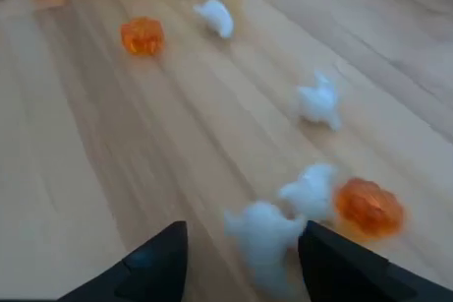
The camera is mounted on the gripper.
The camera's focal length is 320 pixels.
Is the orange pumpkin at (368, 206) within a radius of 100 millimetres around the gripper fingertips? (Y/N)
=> Y
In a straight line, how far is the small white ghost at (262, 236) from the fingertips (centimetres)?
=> Approximately 0.8 centimetres
